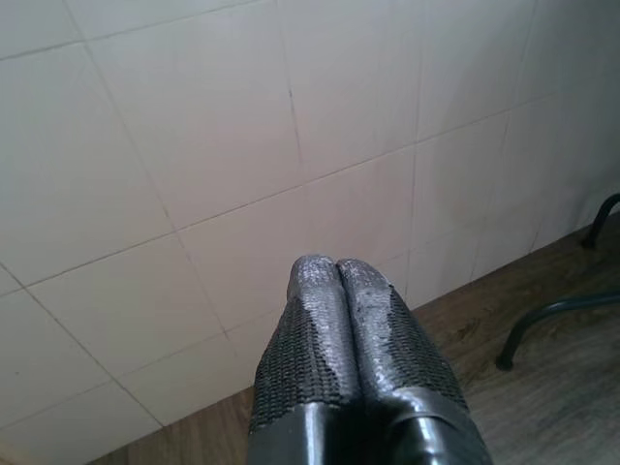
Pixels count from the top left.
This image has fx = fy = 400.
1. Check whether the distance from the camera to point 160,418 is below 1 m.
Yes
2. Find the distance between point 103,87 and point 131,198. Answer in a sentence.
I'd say 0.132 m.
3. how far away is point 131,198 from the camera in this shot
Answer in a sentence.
I'd estimate 0.471 m.
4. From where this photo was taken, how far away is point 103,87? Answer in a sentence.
I'd estimate 0.389 m.
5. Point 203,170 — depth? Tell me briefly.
Depth: 0.490 m.
